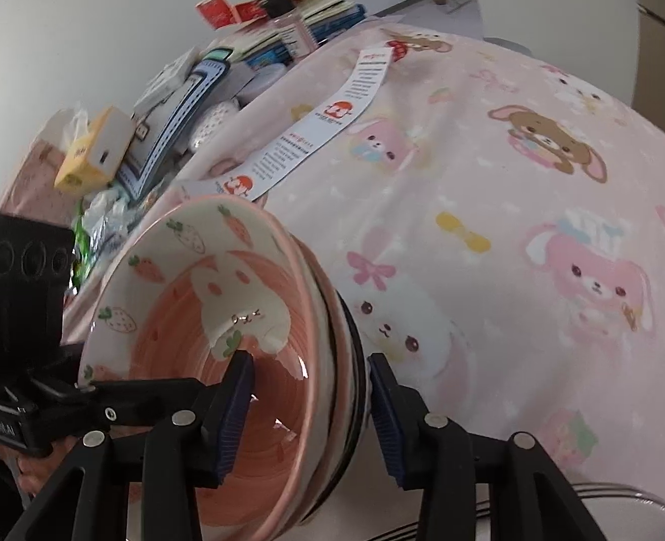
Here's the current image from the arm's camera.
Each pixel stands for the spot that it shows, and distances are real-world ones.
[INFO] Distance (the spot at pixel column 530, row 336, the spot at pixel column 405, row 115): 180 mm
[INFO] the spot at pixel column 181, row 435 distance from viewpoint: 66 mm
[INFO] the spot at pixel column 530, row 336 camera range: 122 mm
[INFO] the spot at pixel column 405, row 115 distance from viewpoint: 216 mm
